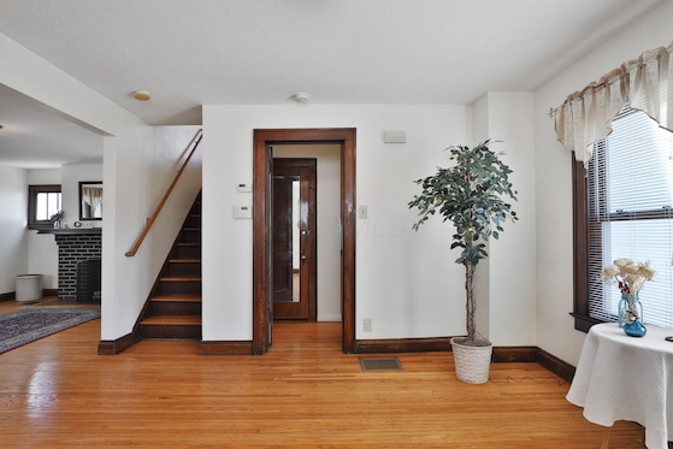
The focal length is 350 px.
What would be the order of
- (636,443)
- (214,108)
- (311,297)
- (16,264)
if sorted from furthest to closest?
(16,264) → (311,297) → (214,108) → (636,443)

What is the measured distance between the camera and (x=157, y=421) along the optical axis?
7.12 ft

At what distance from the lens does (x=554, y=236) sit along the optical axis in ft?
9.76

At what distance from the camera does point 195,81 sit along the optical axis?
289 cm

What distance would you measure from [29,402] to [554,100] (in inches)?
181

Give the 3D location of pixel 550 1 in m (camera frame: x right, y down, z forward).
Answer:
(1.20, -1.25, 1.98)

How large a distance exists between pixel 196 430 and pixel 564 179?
10.6ft

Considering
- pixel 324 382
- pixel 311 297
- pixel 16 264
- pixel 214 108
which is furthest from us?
pixel 16 264

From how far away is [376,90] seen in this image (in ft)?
10.3

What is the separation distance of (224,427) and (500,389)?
6.55 ft

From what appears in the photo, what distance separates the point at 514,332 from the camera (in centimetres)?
321

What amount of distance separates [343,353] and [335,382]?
0.65 m

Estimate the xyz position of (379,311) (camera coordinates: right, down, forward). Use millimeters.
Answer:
(424, 851, 3440)

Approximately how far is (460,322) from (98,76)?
3.89 m

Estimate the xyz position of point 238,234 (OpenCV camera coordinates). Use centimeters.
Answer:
(-96, 9, 340)

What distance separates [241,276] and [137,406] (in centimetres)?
134

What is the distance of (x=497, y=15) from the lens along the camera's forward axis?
2087 millimetres

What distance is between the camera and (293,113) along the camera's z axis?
136 inches

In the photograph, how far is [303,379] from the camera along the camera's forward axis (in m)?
2.82

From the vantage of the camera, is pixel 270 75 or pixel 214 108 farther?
pixel 214 108

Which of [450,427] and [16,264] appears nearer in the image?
[450,427]

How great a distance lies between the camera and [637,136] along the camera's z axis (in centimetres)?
227
